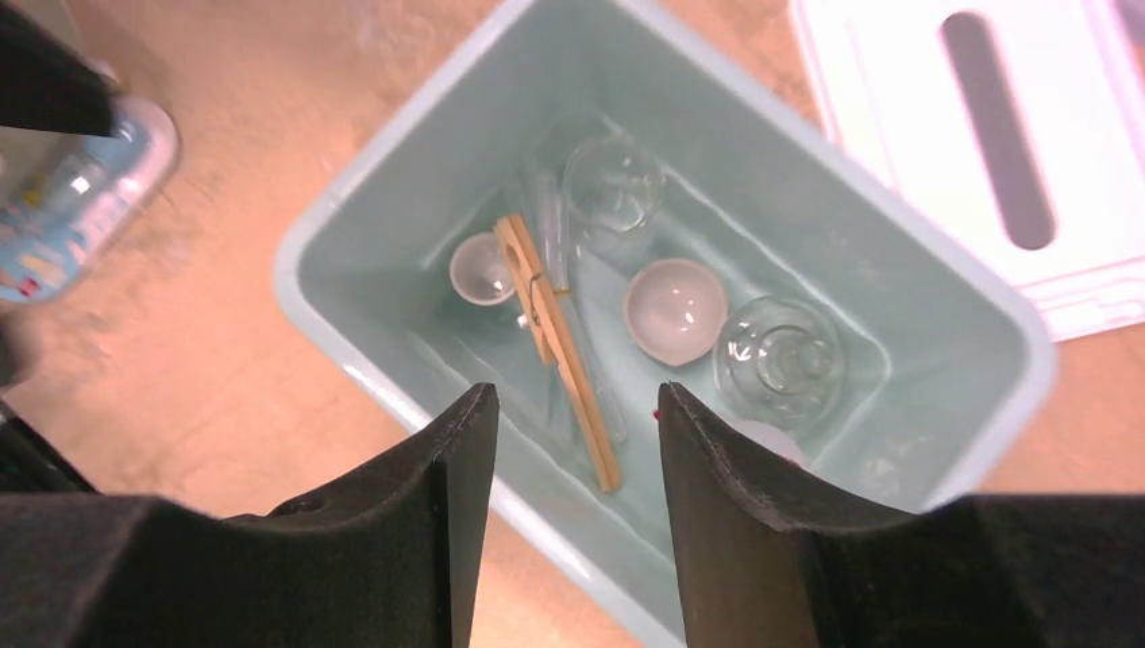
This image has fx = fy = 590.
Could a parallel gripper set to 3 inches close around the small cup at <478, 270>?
Yep.
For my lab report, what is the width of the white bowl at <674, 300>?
2.6 inches.
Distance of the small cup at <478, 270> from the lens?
14.2 inches.
